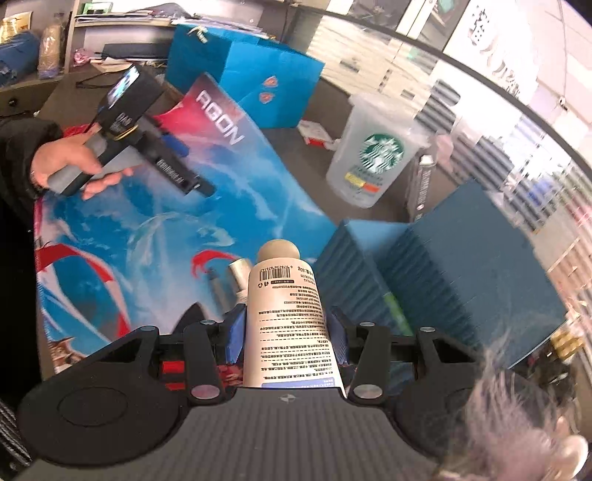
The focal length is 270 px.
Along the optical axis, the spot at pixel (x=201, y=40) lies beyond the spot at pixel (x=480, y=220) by 6.6 inches.
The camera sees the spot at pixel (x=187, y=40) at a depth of 18.1 inches.
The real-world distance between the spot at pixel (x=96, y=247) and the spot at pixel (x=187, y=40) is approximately 19.8 inches.
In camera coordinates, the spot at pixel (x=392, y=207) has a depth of 22.0 inches.
